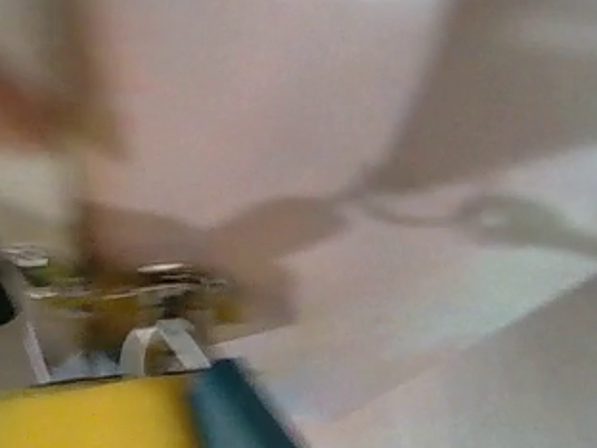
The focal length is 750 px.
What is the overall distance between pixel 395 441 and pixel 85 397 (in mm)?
252

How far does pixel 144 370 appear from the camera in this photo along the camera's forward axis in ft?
0.37

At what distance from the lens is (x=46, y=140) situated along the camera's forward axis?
75 millimetres

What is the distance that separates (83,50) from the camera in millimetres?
63

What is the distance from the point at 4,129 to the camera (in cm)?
7.3

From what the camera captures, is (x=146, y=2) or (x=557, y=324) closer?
(x=146, y=2)

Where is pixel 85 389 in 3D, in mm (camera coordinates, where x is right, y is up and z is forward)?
(-32, -25, 109)

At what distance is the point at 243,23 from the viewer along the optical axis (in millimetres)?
63

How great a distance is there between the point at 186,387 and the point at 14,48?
60mm

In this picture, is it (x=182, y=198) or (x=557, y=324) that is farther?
(x=557, y=324)

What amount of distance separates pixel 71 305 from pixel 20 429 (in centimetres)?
2.0

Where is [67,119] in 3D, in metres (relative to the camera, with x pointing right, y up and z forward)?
(-0.022, 0.010, 0.072)

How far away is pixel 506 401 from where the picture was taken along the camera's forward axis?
0.811 ft

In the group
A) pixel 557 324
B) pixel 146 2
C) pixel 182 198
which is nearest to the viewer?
pixel 146 2

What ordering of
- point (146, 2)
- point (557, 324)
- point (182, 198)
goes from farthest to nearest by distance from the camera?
point (557, 324)
point (182, 198)
point (146, 2)

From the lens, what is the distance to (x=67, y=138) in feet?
0.24

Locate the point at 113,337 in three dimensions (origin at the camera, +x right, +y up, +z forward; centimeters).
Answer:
(-3.2, -2.0, 12.6)

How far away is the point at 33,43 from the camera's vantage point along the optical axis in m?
0.06

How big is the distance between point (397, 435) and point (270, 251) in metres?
0.25

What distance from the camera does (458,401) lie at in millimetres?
278

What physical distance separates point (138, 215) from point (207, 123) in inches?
0.87

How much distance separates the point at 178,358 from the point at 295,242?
25 millimetres
